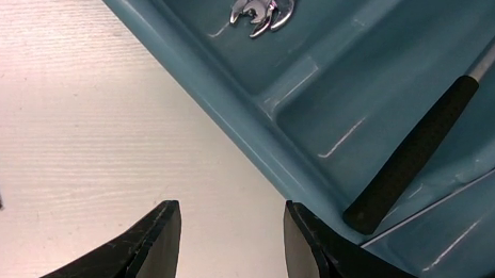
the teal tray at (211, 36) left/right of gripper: left
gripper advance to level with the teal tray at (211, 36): 0.204 m
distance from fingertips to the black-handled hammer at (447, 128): 0.184 m
